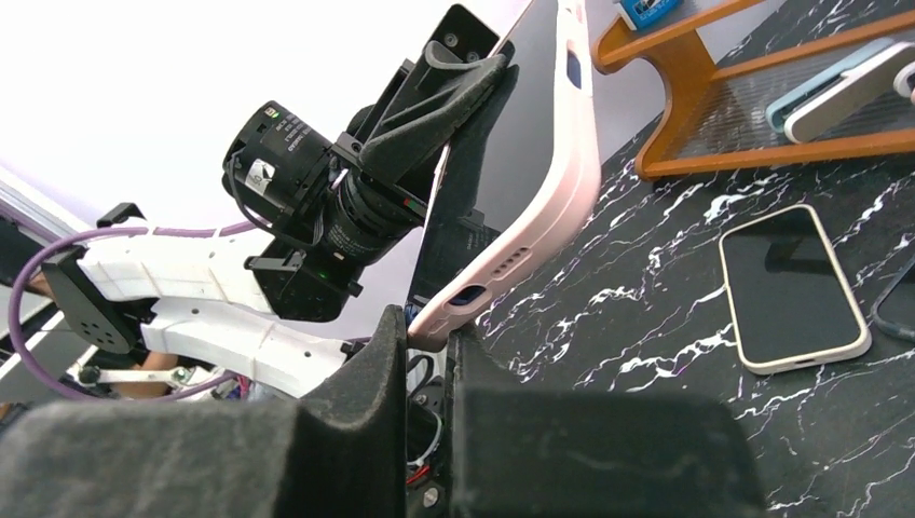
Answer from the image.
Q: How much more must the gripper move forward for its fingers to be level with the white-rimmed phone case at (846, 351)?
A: I'd say 2.3 in.
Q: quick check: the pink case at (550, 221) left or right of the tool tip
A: right
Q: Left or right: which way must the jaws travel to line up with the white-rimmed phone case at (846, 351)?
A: Right for the white-rimmed phone case at (846, 351).
